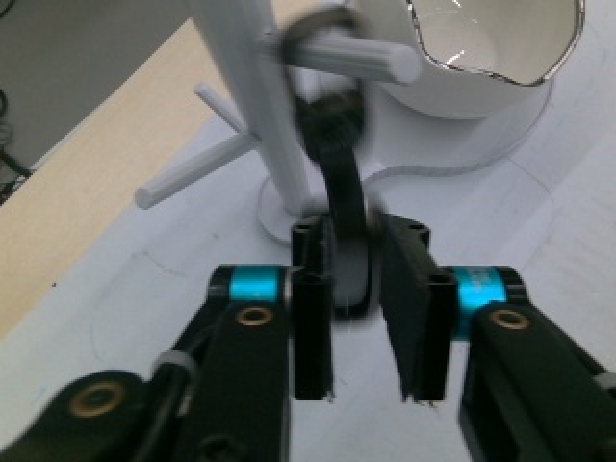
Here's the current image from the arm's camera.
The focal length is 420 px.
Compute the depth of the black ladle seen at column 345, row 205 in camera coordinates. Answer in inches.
Close to 5 in.
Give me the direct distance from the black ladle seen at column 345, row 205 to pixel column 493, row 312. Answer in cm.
5 cm or so.
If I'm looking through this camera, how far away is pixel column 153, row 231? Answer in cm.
Roughly 30 cm.
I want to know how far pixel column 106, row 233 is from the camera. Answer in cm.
Close to 30 cm.
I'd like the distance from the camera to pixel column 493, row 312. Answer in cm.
Pixel column 493, row 312 sits about 7 cm away.
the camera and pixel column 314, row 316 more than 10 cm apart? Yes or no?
no
